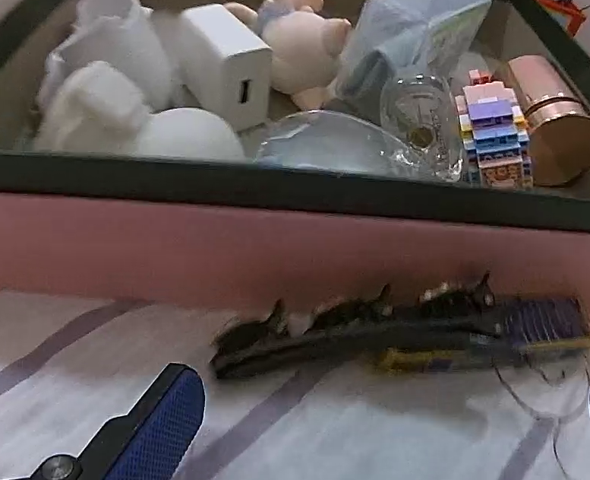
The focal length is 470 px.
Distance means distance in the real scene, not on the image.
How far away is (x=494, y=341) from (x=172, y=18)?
0.853 ft

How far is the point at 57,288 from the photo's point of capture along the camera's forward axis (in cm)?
14.0

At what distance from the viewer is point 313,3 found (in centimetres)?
20.7

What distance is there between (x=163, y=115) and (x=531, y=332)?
0.14 metres

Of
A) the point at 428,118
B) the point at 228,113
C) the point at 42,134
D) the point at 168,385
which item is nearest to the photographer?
the point at 168,385

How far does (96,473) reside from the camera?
7.2cm

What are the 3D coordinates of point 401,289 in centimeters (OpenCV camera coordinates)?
(3.2, 1.5, 13.7)

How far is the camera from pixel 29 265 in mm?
131

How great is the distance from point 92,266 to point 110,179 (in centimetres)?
3.5

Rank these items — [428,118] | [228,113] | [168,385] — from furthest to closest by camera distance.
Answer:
[228,113]
[428,118]
[168,385]

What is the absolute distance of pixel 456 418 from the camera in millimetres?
131

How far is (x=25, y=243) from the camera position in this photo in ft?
0.40

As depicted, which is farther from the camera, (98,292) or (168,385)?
(98,292)

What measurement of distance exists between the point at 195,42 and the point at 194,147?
7.1 centimetres

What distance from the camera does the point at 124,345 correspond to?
0.14 meters

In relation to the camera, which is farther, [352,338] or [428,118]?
[428,118]

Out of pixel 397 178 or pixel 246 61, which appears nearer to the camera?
pixel 397 178

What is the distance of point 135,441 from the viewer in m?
0.08

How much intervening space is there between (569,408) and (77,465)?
0.15 meters

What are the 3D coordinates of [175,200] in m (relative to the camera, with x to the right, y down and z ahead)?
(-0.030, -0.009, 0.112)

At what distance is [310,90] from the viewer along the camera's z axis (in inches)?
8.07

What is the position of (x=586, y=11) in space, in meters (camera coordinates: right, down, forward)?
(0.865, -0.719, 1.112)

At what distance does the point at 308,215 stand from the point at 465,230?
4.2cm
